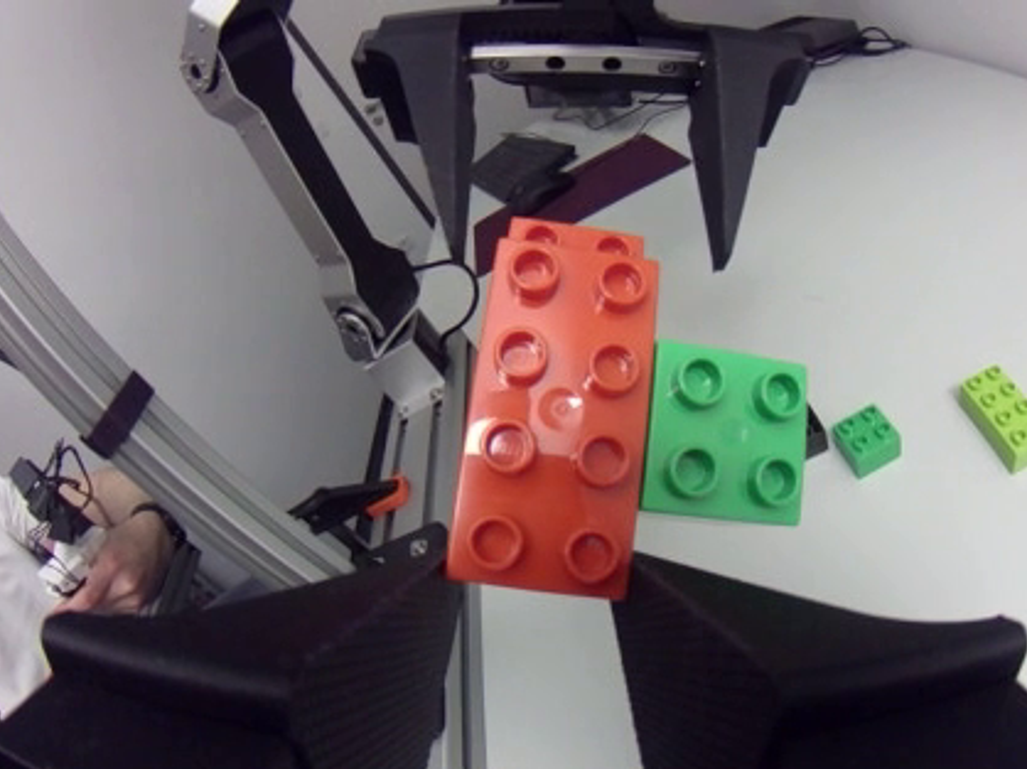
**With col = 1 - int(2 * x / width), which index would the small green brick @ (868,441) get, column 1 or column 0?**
column 0

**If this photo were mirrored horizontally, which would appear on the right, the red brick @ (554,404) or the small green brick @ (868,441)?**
the red brick

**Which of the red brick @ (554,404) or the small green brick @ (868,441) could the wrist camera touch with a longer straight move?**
the small green brick

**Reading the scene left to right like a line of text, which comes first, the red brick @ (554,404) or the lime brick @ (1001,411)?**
the red brick

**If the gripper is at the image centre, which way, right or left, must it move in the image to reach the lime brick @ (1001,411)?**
right

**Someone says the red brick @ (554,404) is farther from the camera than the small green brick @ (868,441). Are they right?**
no

